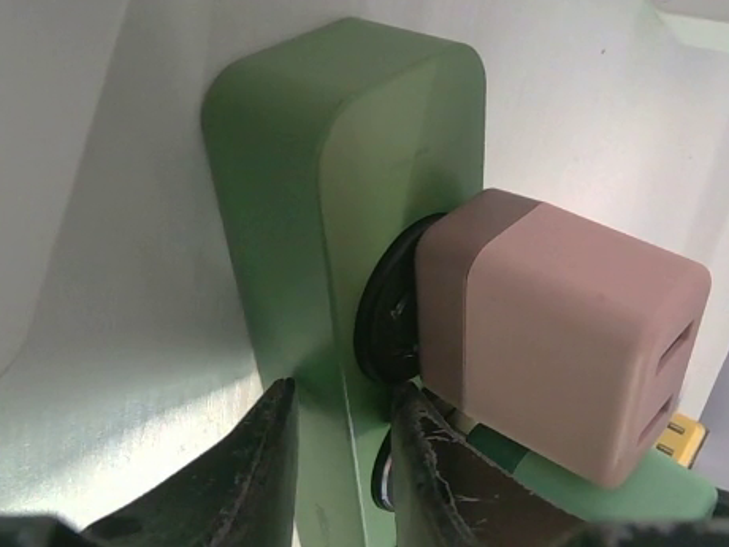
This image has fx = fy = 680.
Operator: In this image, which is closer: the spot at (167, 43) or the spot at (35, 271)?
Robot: The spot at (35, 271)
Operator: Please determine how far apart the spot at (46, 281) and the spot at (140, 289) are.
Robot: Roughly 18mm
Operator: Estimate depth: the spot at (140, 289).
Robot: Roughly 123mm
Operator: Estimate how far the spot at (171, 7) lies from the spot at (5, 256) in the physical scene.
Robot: Roughly 54mm
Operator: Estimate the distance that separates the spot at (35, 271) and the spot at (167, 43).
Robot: Roughly 51mm
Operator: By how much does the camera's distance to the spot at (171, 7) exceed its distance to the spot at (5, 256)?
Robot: Roughly 36mm
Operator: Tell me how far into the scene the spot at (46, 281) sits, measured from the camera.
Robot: Roughly 108mm
